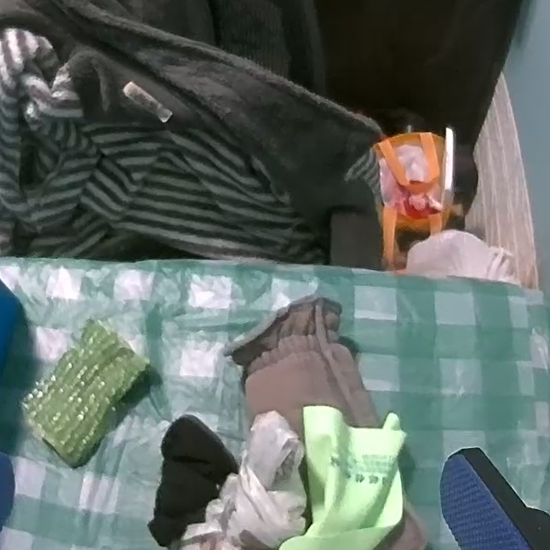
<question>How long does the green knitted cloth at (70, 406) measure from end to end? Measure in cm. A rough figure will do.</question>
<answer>10cm</answer>
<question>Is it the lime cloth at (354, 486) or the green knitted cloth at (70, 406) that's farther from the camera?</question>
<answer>the green knitted cloth</answer>
